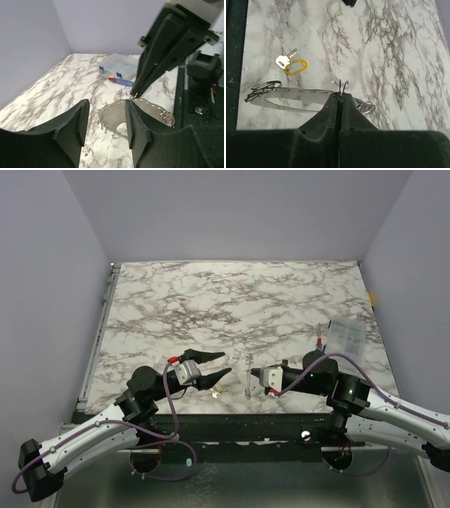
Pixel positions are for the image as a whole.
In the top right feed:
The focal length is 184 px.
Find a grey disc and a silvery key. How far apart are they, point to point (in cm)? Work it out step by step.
Grey disc: at (288, 98), depth ~ 33.9 cm
Silvery key: at (284, 59), depth ~ 35.6 cm
Offset in the image plane ~ 7.4 cm
Depth offset = 35.6 - 33.9 = 1.7 cm
Total distance = sqrt(offset in the image plane**2 + depth offset**2) = sqrt(7.4**2 + 1.7**2) = 7.6 cm
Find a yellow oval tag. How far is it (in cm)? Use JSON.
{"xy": [296, 66], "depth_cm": 36.4}
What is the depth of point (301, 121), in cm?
34.1
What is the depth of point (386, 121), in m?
0.453
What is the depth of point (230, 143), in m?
0.032
